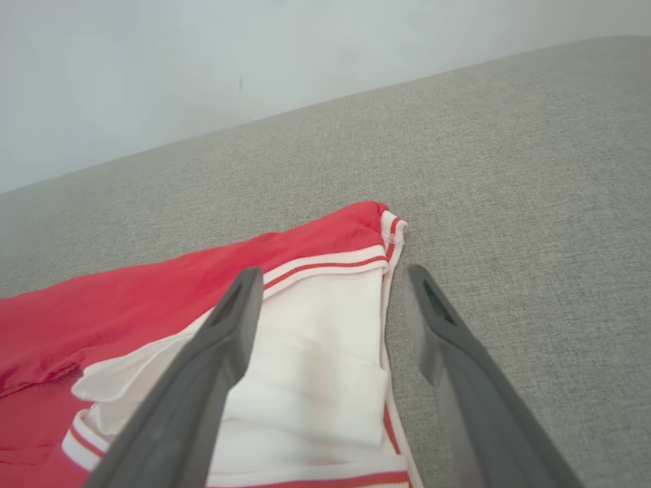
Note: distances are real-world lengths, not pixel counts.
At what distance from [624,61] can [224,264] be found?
37.0 centimetres

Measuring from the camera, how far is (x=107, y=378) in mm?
169

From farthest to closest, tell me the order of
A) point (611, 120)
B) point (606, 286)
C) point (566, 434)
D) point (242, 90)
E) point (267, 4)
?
point (242, 90)
point (267, 4)
point (611, 120)
point (606, 286)
point (566, 434)

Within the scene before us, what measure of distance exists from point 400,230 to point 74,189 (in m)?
0.38

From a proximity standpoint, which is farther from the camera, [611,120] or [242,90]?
[242,90]

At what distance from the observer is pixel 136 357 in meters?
0.18

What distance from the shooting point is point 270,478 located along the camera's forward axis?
0.13m

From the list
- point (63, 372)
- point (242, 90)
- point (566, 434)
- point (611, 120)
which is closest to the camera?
point (566, 434)

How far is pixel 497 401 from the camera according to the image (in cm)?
6.4

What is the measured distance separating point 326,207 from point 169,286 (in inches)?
4.42

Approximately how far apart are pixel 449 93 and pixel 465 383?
31.7 centimetres

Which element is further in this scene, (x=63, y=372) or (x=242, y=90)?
(x=242, y=90)

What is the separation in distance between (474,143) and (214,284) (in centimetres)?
20.2

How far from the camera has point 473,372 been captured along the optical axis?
0.234 ft

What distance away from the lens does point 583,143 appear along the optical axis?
0.739ft

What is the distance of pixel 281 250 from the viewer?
0.695 ft

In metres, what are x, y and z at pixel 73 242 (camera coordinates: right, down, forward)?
(-0.212, -0.001, 0.309)

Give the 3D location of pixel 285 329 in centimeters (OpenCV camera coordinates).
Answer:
(-1.9, 4.1, 17.0)

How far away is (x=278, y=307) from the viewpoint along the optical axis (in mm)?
181

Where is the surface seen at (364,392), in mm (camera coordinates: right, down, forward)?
(16, 61, 143)

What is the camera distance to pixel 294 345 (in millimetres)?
161

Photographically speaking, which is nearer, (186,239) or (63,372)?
(63,372)
